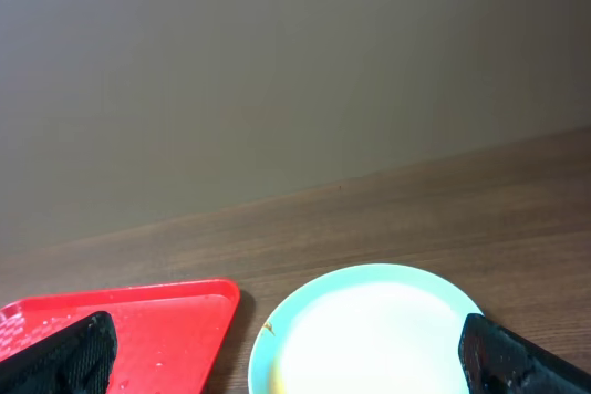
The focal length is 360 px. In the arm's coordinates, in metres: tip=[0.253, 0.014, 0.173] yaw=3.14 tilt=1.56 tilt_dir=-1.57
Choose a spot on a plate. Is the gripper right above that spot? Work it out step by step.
Plate: pixel (359, 337)
Where the gripper would land: below the picture
Gap right in the picture ≈ 0.013 m
Gap up in the picture ≈ 0.157 m
Picture right, in the arm's axes = (cos(yaw), sin(yaw)) = (cos(3.14), sin(3.14)) = (-1.000, 0.002)
Picture up, in the arm's axes = (-sin(yaw), cos(yaw)) = (-0.002, -1.000)
Move = gap right × picture right + gap up × picture up = 0.013 × (-1.000, 0.002) + 0.157 × (-0.002, -1.000) = (-0.013, -0.157) m
Target = tip + move = (0.253, 0.014) + (-0.013, -0.157) = (0.240, -0.143) m
Length of the move = √((-0.013)² + (-0.157)²) = 0.158 m
Lined up (within 0.02 m)? 0.158 ≥ 0.02, so no
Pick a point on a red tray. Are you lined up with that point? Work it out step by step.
Red tray: pixel (172, 317)
Where the gripper would land: below the picture
Gap right in the picture ≈ -0.191 m
Gap up in the picture ≈ 0.241 m
Picture right, in the arm's axes = (cos(yaw), sin(yaw)) = (cos(3.14), sin(3.14)) = (-1.000, 0.002)
Picture up, in the arm's axes = (-sin(yaw), cos(yaw)) = (-0.002, -1.000)
Move = gap right × picture right + gap up × picture up = -0.191 × (-1.000, 0.002) + 0.241 × (-0.002, -1.000) = (0.191, -0.241) m
Target = tip + move = (0.253, 0.014) + (0.191, -0.241) = (0.444, -0.227) m
Length of the move = √(0.191² + (-0.241)²) = 0.308 m
Lined up (within 0.02 m)? 0.308 ≥ 0.02, so no
